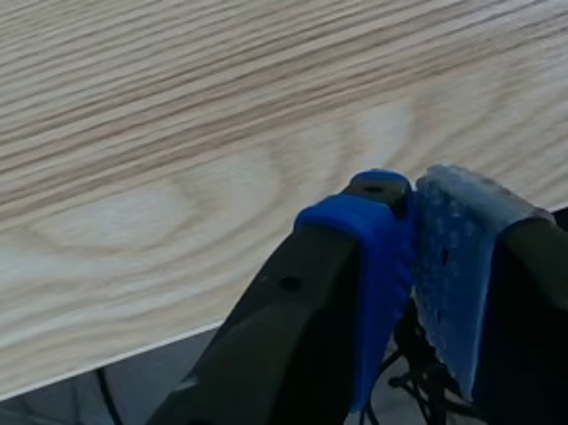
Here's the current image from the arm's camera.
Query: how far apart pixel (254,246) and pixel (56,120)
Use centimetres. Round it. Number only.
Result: 5
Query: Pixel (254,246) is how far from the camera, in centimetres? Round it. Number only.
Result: 17
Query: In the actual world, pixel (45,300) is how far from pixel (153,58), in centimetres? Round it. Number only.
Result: 6
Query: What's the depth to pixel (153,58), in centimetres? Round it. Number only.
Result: 17
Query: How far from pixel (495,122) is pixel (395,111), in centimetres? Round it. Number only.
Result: 2
